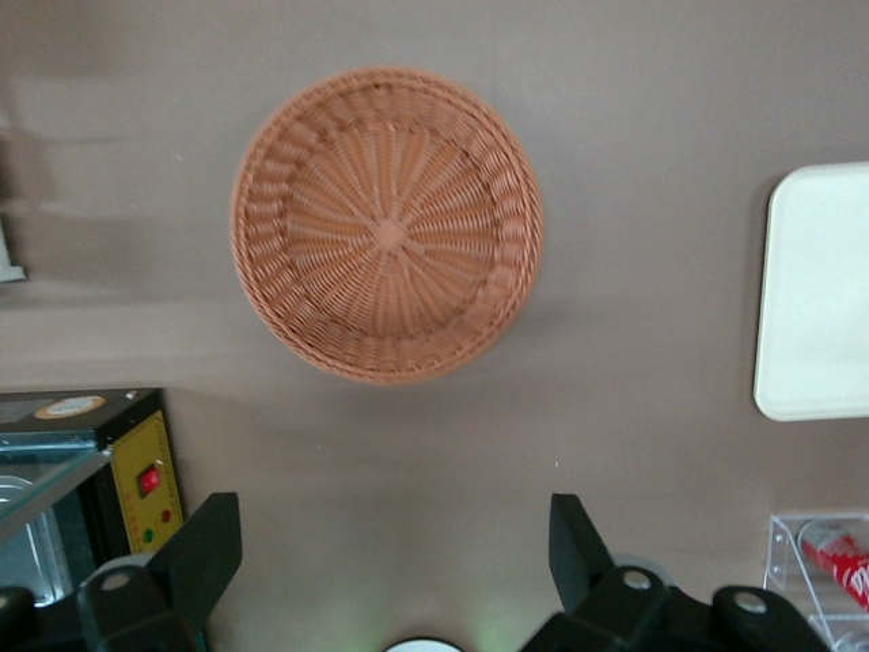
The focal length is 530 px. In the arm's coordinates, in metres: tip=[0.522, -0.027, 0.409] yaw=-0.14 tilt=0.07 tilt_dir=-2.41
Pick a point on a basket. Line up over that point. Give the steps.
Basket: at (387, 226)
Spot straight below the gripper: (441, 300)
Error right in the image ≈ -0.053 m
Error up in the image ≈ 0.076 m
Image right, in the arm's axes = (cos(yaw), sin(yaw)) = (cos(-0.14), sin(-0.14)) = (0.990, -0.140)
Image up, in the arm's axes = (-sin(yaw), cos(yaw)) = (0.140, 0.990)
Move = error right · image right + error up · image up = -0.053 · (0.990, -0.140) + 0.076 · (0.140, 0.990) = (-0.042, 0.083) m
New position = tip + move = (0.522, -0.027) + (-0.042, 0.083) = (0.480, 0.056) m
Length of the move = √((-0.042)² + 0.083²) = 0.093 m
Lined up before moving (within 0.02 m)? 0.093 ≥ 0.02, so no
